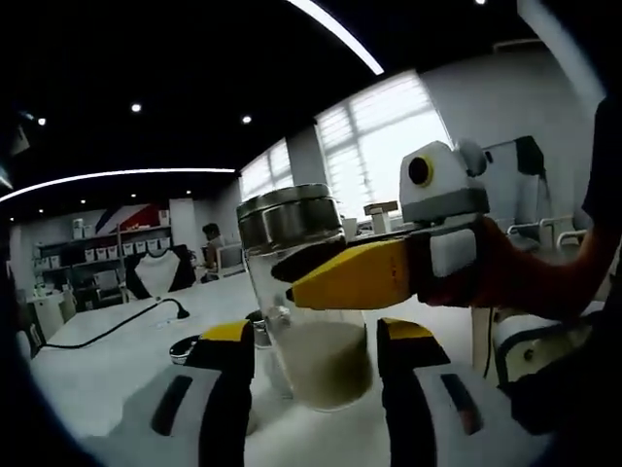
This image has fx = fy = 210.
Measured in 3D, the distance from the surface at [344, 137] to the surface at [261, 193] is 1.99 meters.
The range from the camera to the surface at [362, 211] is 2.56 meters.
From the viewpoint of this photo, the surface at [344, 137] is 2.59 meters away.
